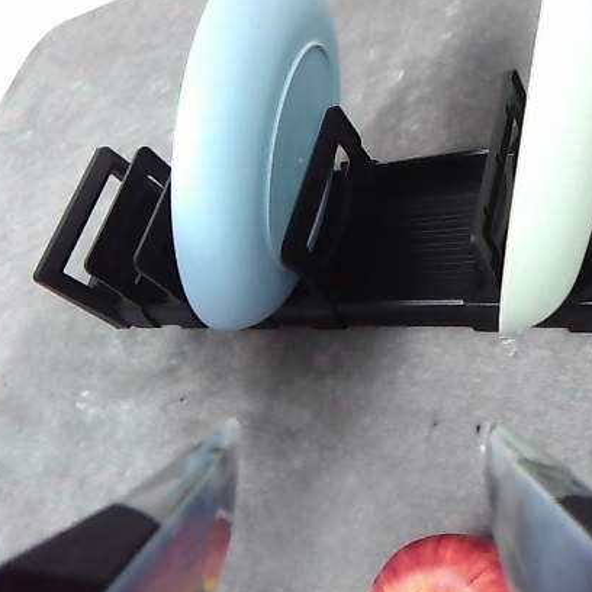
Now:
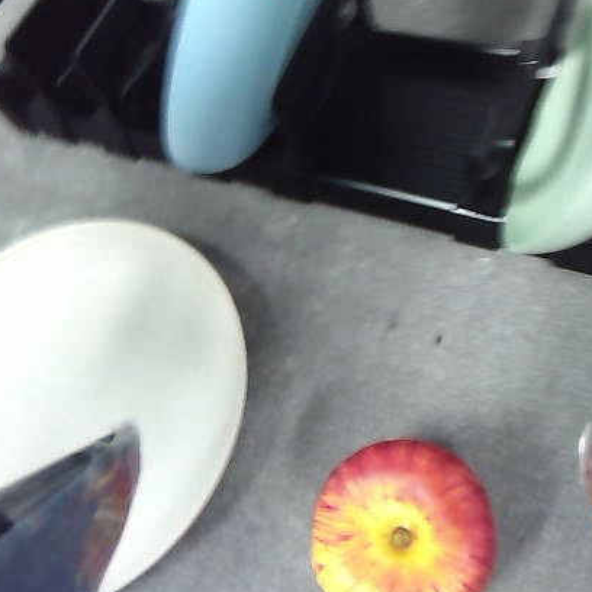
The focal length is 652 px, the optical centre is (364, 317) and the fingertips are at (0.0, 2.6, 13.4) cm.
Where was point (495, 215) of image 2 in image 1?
[497, 299]
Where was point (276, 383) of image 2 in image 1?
[342, 503]
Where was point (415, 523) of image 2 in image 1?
out of view
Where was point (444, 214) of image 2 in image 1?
[457, 309]
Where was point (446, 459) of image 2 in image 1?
[471, 546]
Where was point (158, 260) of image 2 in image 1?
[232, 408]
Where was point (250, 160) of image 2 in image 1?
[285, 304]
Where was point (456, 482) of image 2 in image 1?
[481, 568]
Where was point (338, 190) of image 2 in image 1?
[364, 312]
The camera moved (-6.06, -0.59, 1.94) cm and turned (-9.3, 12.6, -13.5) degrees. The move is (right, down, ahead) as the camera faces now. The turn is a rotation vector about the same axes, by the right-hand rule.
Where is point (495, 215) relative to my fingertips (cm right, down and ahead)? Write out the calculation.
Same point in image 1: (497, 299)
Lens distortion: small
With the camera's turn undone = (497, 299) rotated by (9.3, -12.6, 13.5) degrees = (367, 209)
Shift in x = 367 - 495 = -128 px
Pixels from centre = 367 - 364 = 3 px
Depth = (focal length * move right - pixels from centre * move ahead) / shift = (652 * (-6.06) - 3 * 1.94) / (-128) = (-3951.12 - 5.82) / (-128) = -3956.94 / (-128) = 30.9 cm
Right of the camera = (x - centre x) * depth / focal length = (495 - 364) * 30.9 / 652 = 6.2 cm
Down from the camera = (y - centre y) * depth / focal length = (215 - 317) * 30.9 / 652 = -4.8 cm
From the fingertips = (right, down, depth) - fingertips = (6.2, -4.8, 30.9) - (0.0, 2.6, 13.4) = (6.2, -7.4, 17.5) cm
Between the fingers? no
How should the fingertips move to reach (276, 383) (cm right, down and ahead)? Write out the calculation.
Same point in image 1: (342, 503)
Lens distortion: small
With the camera's turn undone = (342, 503) rotated by (9.3, -12.6, 13.5) degrees = (168, 371)
Shift in x = 168 - 276 = -108 px
Pixels from centre = 168 - 364 = -196 px
Depth = (focal length * move right - pixels from centre * move ahead) / shift = (652 * (-6.06) - (-196) * 1.94) / (-108) = (-3951.12 - (-380.24)) / (-108) = -3570.88 / (-108) = 33.1 cm
Right of the camera = (x - centre x) * depth / focal length = (276 - 364) * 33.1 / 652 = -4.5 cm
Down from the camera = (y - centre y) * depth / focal length = (383 - 317) * 33.1 / 652 = 3.4 cm
From the fingertips = (right, down, depth) - fingertips = (-4.5, 3.4, 33.1) - (0.0, 2.6, 13.4) = (-4.5, 0.8, 19.7) cm
Between the fingers? no
